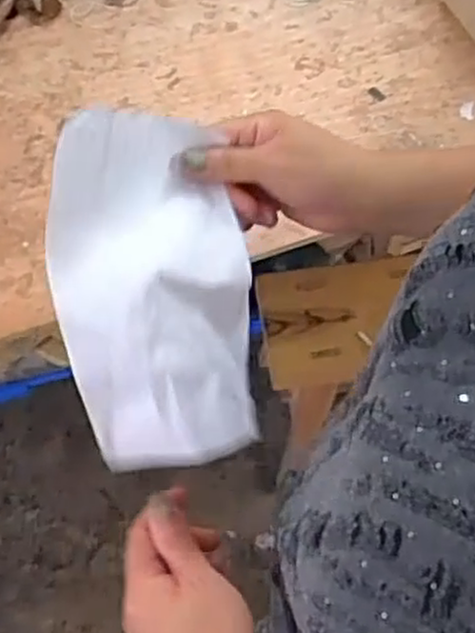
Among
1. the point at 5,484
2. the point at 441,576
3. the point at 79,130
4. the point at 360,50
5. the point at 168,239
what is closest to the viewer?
the point at 441,576

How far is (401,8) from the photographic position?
112.5 centimetres

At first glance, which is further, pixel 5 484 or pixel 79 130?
pixel 5 484

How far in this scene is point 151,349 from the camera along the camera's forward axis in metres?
0.409

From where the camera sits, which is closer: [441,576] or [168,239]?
[441,576]

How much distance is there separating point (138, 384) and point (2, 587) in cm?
120.4

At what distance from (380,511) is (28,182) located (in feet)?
2.702

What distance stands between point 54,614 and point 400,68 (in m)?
1.137

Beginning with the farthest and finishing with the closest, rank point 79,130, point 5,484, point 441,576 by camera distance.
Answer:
point 5,484
point 79,130
point 441,576

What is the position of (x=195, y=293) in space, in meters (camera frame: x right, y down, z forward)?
(-0.025, -0.014, 0.439)

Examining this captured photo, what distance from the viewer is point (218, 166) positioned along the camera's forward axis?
0.463 meters

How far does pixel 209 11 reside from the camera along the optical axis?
1140mm

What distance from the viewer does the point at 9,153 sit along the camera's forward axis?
3.291 feet

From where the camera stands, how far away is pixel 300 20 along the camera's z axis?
3.657 feet

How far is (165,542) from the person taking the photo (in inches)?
17.50

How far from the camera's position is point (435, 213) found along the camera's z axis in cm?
46.9

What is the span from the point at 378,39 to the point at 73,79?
0.456 m

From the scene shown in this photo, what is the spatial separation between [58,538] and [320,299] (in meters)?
0.725

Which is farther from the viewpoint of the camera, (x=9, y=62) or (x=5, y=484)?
(x=5, y=484)

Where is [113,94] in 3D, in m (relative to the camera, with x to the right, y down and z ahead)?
(-0.181, -0.324, 1.062)

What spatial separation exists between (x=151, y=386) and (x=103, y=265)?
0.072 m

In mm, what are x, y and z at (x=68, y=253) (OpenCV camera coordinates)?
(-90, -34, 388)

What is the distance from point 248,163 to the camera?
46.2 centimetres
